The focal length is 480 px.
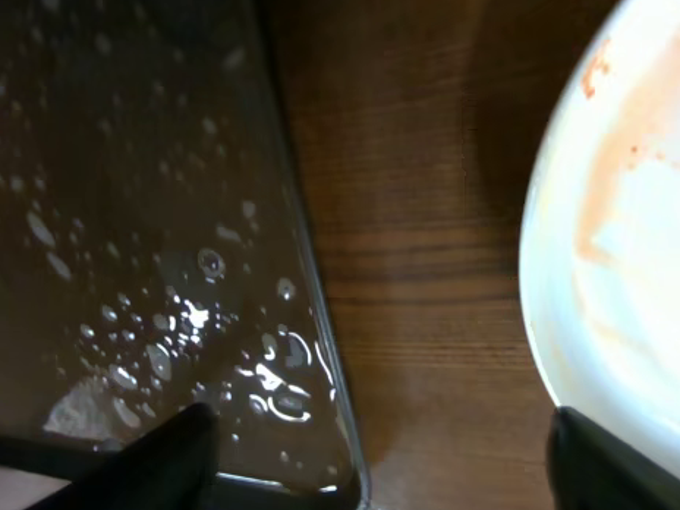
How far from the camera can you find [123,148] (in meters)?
0.19

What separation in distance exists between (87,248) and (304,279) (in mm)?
108

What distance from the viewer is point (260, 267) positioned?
0.19 metres

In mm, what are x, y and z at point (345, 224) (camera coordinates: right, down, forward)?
(2, -11, 167)

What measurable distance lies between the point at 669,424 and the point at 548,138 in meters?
0.10

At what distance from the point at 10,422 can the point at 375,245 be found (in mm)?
298

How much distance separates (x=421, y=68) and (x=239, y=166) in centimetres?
7.2

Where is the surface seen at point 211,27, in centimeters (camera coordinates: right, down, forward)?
(-4.0, -7.3, 15.4)

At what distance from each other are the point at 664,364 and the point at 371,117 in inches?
4.51

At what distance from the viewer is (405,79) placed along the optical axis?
139mm

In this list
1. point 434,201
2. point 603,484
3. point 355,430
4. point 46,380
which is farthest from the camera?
point 46,380

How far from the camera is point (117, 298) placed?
0.23 meters

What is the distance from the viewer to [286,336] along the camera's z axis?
196 millimetres

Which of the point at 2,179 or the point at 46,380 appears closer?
the point at 2,179

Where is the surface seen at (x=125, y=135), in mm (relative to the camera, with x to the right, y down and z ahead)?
(-81, -45, 186)

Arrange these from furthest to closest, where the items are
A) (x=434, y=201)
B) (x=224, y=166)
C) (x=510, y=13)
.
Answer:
(x=224, y=166), (x=434, y=201), (x=510, y=13)

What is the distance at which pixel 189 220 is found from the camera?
7.51 inches

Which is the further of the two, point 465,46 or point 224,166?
point 224,166

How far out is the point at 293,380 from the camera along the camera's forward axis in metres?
0.20

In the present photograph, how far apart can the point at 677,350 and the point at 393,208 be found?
9.5cm

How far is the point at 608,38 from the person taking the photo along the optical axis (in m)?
0.09

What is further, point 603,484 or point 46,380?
point 46,380

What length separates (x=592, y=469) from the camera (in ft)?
0.23
